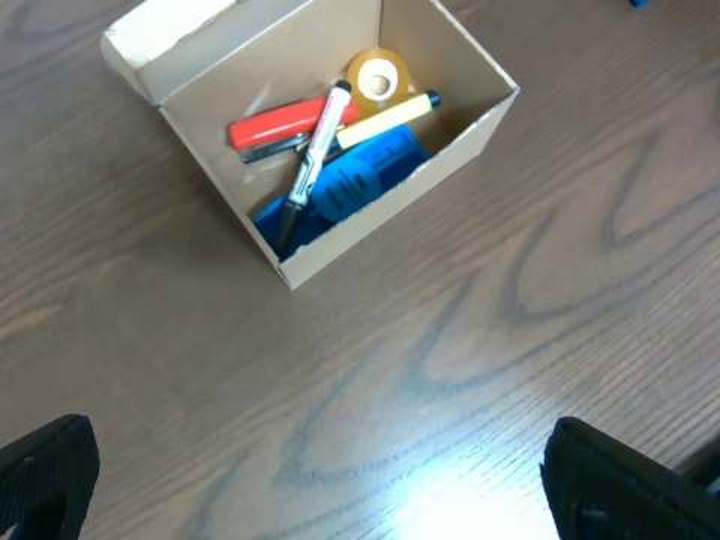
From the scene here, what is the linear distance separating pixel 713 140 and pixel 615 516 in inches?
17.48

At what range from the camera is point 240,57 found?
1.031 feet

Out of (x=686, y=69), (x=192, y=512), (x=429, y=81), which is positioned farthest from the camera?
(x=686, y=69)

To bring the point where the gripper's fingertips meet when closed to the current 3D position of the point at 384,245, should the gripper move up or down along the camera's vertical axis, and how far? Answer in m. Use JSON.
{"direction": "up", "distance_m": 0.054}

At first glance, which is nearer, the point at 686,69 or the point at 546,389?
the point at 546,389

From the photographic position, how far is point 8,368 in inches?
14.26

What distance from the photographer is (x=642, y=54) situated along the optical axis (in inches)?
17.03

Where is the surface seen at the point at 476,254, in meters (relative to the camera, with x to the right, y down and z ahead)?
(0.090, -0.012, 0.393)

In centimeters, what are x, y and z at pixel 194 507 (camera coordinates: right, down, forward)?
(-12.3, 17.6, 34.8)

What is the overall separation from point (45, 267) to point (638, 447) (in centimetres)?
47.8

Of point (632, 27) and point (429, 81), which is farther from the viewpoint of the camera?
point (632, 27)

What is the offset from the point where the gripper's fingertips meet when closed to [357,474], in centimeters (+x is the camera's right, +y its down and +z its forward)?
(0.7, 11.6, 26.3)

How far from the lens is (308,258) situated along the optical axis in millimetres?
322

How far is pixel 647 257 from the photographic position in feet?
1.301

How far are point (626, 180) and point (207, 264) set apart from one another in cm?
34.3

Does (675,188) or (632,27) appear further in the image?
(632,27)

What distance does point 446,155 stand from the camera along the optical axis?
0.331 metres

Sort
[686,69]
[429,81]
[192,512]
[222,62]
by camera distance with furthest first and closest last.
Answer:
[686,69] → [429,81] → [192,512] → [222,62]

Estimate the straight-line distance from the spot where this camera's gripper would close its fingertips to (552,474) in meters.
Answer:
0.047

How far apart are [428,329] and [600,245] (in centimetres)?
15.1

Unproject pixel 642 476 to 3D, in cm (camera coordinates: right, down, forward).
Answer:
(4.0, 2.9, 7.2)

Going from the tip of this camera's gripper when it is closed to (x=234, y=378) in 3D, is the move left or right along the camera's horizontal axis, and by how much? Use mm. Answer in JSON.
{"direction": "left", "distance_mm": 87}

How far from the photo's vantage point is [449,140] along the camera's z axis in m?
0.407

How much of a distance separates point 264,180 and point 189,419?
0.647 feet

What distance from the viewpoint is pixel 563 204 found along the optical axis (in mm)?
403

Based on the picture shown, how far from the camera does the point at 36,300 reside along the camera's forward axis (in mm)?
373

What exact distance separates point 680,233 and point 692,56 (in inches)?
6.19
